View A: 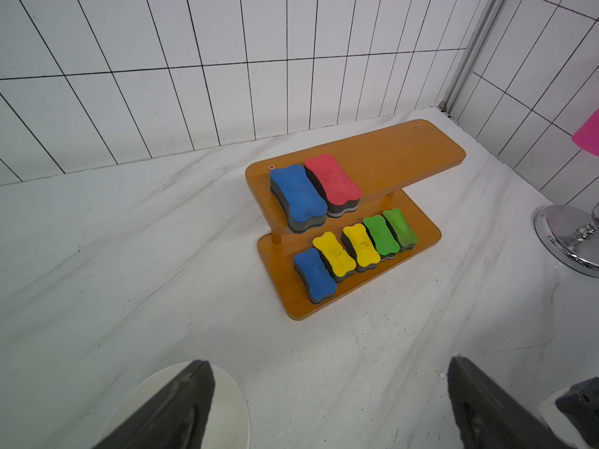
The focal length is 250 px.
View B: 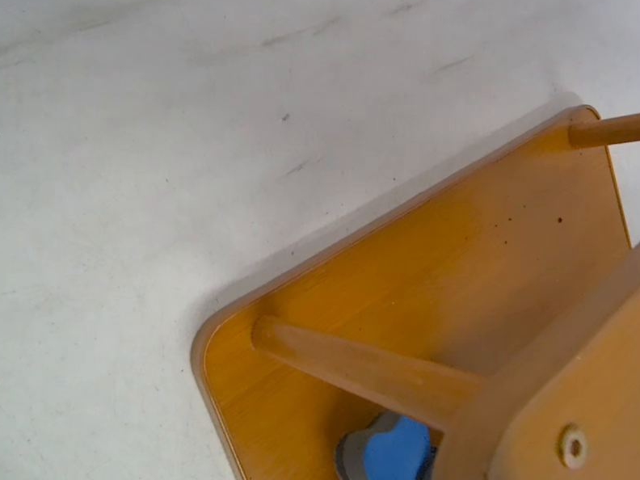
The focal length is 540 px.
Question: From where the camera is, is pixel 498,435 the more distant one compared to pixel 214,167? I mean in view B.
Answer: no

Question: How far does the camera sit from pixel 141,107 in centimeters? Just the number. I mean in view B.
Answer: 20.4

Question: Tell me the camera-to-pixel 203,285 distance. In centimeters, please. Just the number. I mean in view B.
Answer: 21.9

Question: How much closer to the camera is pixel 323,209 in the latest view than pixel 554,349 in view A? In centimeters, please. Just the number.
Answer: 7.0

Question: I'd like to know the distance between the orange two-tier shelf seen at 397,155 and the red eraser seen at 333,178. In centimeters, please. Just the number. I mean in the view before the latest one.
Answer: 11.8

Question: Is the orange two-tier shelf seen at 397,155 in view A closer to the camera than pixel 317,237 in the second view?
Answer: no

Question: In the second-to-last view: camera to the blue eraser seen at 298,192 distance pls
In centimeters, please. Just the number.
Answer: 24.1

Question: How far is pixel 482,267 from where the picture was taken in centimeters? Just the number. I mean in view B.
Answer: 30.0

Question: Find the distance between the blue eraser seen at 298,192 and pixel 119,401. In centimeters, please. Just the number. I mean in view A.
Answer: 27.6

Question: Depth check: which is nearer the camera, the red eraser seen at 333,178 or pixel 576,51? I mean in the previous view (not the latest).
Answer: red eraser seen at 333,178

